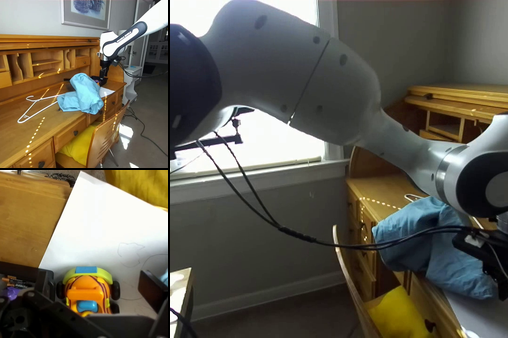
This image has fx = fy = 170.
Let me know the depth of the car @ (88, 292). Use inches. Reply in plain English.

Estimated at 8.5 in.

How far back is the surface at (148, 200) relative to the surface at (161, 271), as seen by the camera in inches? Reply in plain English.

Around 7.2 in deeper.

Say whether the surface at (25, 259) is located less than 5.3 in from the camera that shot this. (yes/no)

no

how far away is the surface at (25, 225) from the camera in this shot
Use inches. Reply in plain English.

It's about 10.1 in away.

